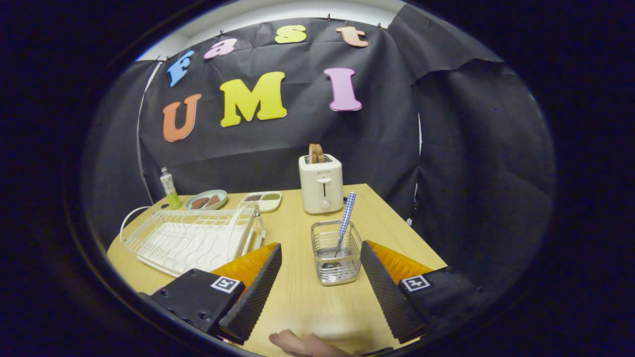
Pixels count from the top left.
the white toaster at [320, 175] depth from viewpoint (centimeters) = 42
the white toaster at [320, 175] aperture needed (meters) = 0.11
